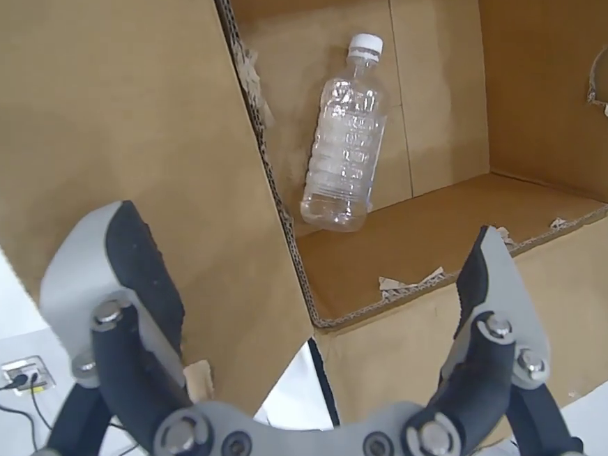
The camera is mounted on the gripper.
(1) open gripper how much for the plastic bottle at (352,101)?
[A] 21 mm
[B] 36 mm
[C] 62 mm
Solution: C
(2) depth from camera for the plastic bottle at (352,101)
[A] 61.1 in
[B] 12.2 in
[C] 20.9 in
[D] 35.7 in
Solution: B
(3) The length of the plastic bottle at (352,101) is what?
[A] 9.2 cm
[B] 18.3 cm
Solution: B
